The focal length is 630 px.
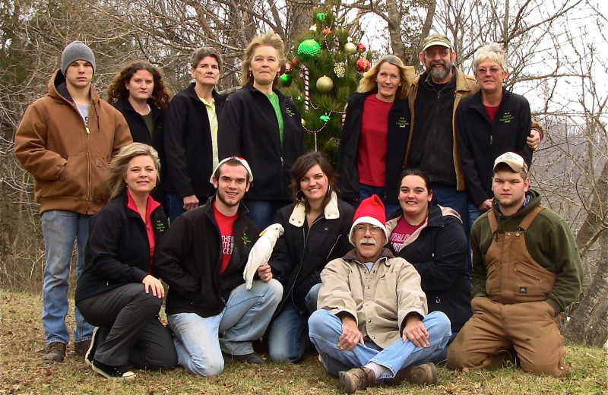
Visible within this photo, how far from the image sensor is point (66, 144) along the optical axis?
4.55 meters

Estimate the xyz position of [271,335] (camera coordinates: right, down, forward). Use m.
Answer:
(-0.25, 1.06, 4.81)

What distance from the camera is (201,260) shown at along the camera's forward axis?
4.51 meters

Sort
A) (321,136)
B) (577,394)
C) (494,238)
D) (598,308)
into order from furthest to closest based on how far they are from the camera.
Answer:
1. (598,308)
2. (321,136)
3. (494,238)
4. (577,394)

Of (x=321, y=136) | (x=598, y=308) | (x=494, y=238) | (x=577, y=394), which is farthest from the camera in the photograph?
(x=598, y=308)

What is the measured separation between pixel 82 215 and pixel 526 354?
330cm

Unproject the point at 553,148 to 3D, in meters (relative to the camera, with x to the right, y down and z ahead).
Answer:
(4.56, -0.90, 11.49)

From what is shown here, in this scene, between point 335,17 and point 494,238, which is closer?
point 494,238

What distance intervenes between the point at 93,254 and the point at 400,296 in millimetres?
2068

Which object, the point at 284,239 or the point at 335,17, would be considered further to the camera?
the point at 335,17

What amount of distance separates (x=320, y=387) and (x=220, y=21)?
33.3 feet

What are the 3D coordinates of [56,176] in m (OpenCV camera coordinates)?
(-1.75, -0.15, 4.45)

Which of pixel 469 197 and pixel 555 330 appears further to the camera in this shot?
pixel 469 197

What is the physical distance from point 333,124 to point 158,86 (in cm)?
186

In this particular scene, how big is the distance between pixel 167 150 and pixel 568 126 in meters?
8.00

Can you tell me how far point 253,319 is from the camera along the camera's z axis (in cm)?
467

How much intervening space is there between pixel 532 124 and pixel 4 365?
4.52 m

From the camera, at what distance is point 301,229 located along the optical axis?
4.79 metres

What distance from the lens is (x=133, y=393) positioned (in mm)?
3836

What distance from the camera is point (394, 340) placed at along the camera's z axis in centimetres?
411

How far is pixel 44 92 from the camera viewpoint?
1322 cm

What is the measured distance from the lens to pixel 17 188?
14.2m

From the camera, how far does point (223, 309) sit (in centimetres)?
462
